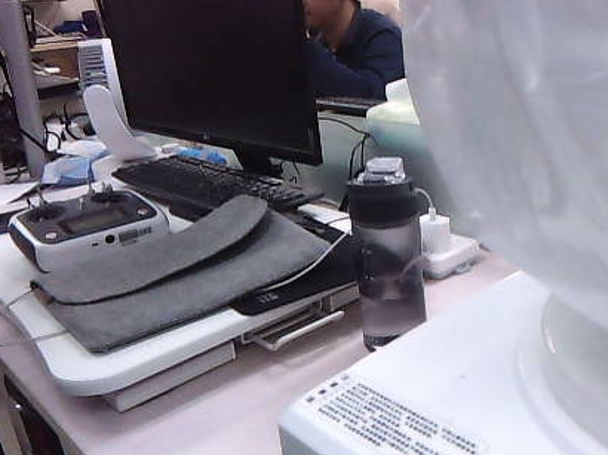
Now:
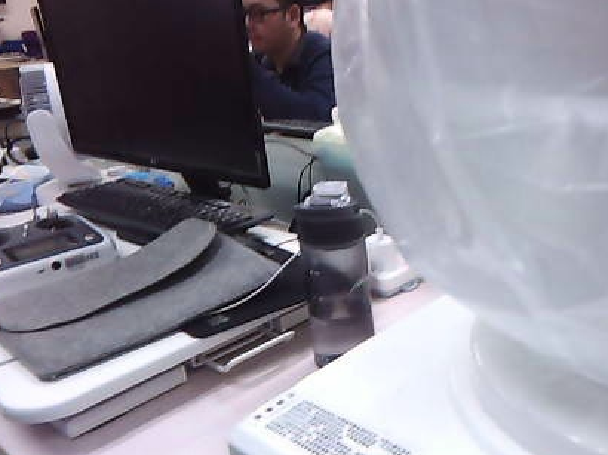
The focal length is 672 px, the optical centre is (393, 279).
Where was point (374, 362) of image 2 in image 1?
[434, 345]
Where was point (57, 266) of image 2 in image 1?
[110, 239]
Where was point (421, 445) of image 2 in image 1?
[487, 437]
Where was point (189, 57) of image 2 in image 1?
[243, 30]
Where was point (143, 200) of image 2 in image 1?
[195, 177]
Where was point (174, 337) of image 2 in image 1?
[223, 313]
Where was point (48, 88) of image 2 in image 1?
[105, 63]
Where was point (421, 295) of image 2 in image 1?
[474, 279]
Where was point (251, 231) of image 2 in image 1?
[301, 209]
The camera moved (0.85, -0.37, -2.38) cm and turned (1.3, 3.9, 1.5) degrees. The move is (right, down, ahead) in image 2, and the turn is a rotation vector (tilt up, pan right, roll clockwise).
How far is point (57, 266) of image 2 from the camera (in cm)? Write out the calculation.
Match in image 1: (110, 239)
Lens distortion: small
Corrected for the turn = (110, 239) rotated by (-1.3, -3.9, -1.5) degrees = (54, 262)
Shift in y = 262 - 266 = -4 px, too small to triangulate
Estimated depth ~ 86.1 cm
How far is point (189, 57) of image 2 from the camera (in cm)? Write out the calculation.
Match in image 1: (243, 30)
Lens distortion: small
Corrected for the turn = (243, 30) rotated by (-1.3, -3.9, -1.5) degrees = (189, 48)
Shift in y = 48 - 57 = -9 px, too small to triangulate
Estimated depth ~ 91.8 cm
